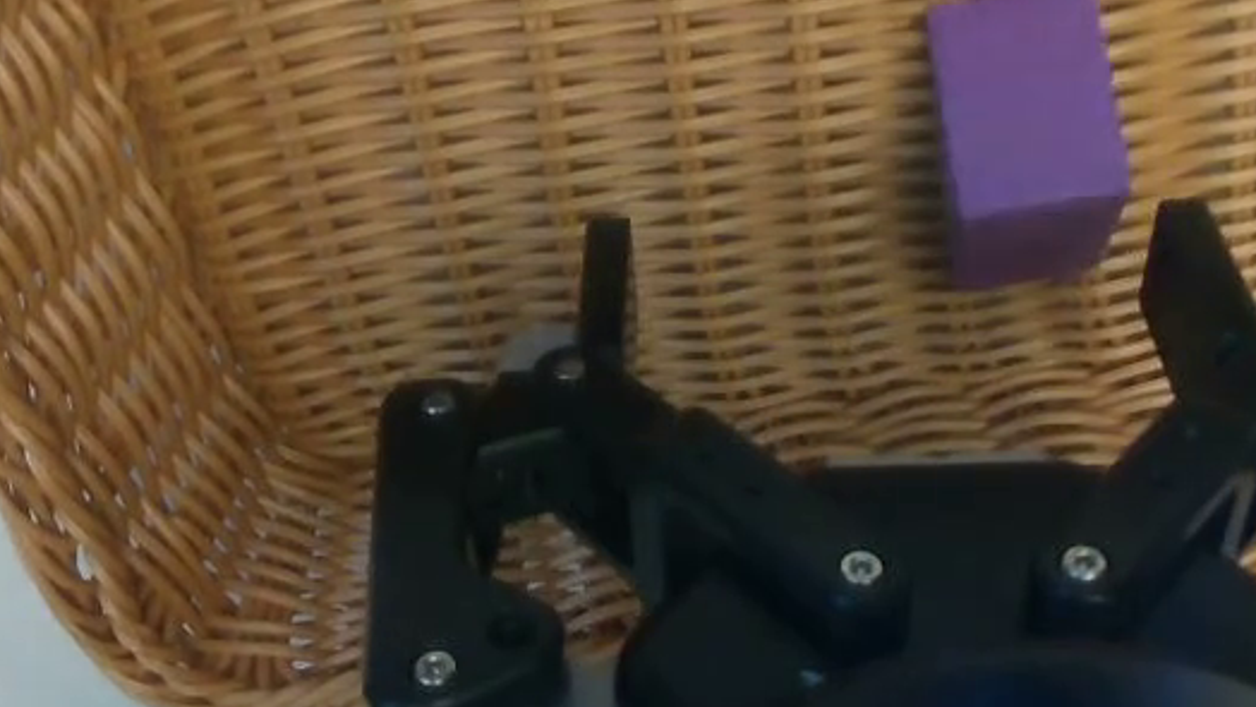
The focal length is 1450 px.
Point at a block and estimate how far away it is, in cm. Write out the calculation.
Location: (1034, 144)
Endpoints: (943, 140), (1120, 122)
Apparent size = √((1120 - 943)² + (140 - 122)²) = 178 px
True size ≈ 3.0 cm
Distance from the camera = focal length · true size / apparent size = 1450 · 3.0 / 178 = 24.4 cm
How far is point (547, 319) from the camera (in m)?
0.30
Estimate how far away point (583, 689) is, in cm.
15.0
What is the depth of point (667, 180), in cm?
28.2
